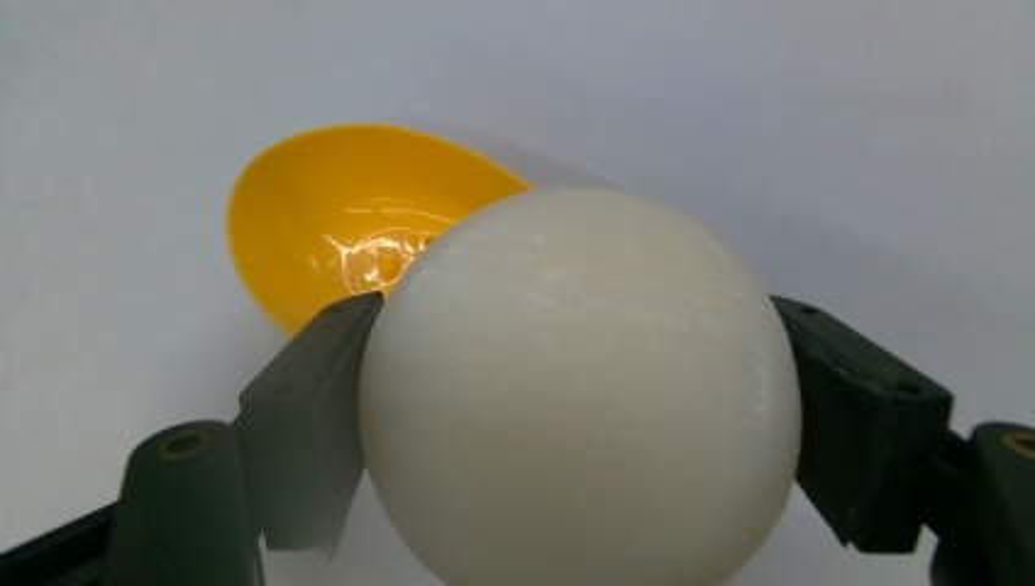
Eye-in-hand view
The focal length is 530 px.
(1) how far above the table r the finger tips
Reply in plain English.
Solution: The drop is 0.083 m.
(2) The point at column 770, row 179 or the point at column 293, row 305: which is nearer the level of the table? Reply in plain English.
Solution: The point at column 770, row 179 is lower.
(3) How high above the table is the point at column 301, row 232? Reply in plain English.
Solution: It's 0.038 m up.
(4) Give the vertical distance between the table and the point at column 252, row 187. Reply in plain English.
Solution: Its height is 0.051 m.
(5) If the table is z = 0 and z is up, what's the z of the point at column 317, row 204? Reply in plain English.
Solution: Its height is 0.039 m.
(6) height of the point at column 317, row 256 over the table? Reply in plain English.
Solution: It's 0.034 m up.
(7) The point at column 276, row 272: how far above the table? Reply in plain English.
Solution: It's 0.044 m up.
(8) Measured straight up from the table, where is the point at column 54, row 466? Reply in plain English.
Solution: Its height is 0.000 m.
